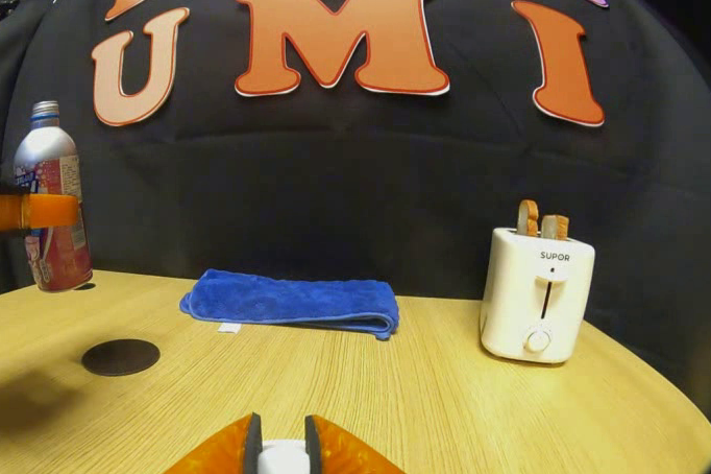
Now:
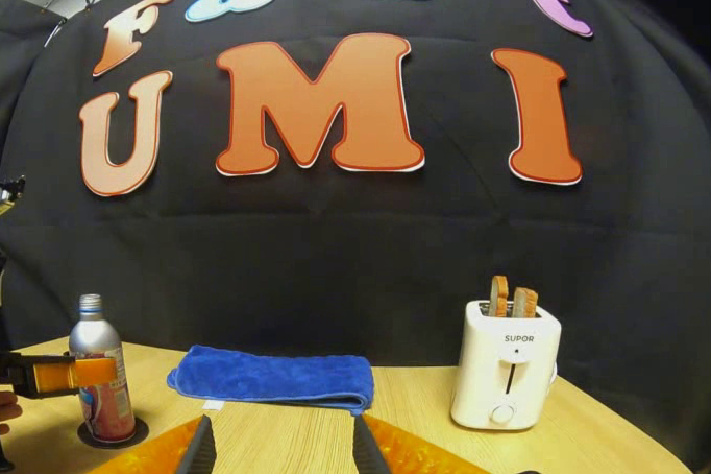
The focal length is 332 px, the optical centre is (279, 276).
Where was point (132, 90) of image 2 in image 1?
[147, 27]
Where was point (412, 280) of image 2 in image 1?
[437, 204]
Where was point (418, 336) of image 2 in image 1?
[442, 265]
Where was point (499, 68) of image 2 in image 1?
[520, 16]
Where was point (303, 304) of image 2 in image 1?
[325, 226]
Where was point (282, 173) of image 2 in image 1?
[303, 93]
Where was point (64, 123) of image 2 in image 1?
[75, 65]
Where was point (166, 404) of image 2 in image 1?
[179, 327]
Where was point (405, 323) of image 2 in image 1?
[429, 249]
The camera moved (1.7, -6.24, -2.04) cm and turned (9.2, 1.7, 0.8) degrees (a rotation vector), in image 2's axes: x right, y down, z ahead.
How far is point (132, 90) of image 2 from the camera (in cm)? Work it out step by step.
Match in image 1: (147, 27)
Lens distortion: too large to triangulate
Depth by eye ≈ 60.0 cm
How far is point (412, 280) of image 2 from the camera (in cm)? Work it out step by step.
Match in image 1: (437, 204)
Lens distortion: too large to triangulate
Depth by eye ≈ 52.2 cm
